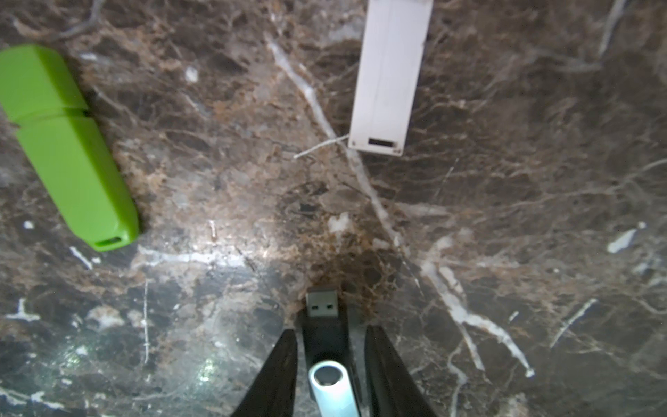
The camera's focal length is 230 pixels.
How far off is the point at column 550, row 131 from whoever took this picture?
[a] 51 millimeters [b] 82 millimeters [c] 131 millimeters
b

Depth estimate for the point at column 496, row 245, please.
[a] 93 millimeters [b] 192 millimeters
a

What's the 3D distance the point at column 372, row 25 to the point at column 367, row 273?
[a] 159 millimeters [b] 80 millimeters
b

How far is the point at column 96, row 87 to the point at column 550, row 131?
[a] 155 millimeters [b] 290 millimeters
a

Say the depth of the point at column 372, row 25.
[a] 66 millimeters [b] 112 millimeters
a

